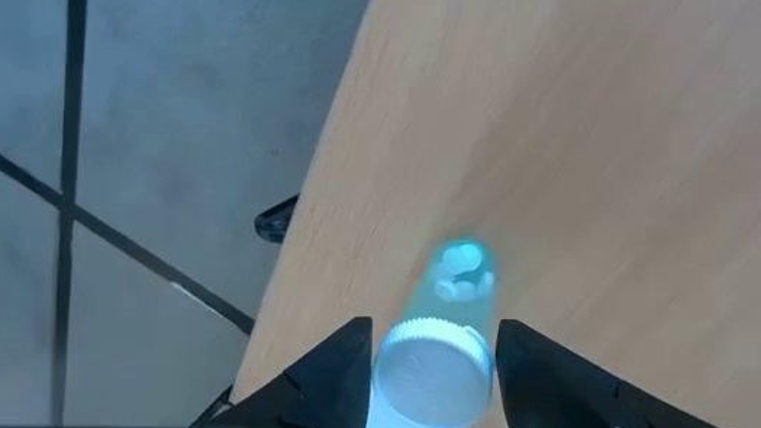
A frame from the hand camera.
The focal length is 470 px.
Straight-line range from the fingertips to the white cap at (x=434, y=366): 0.013 m.
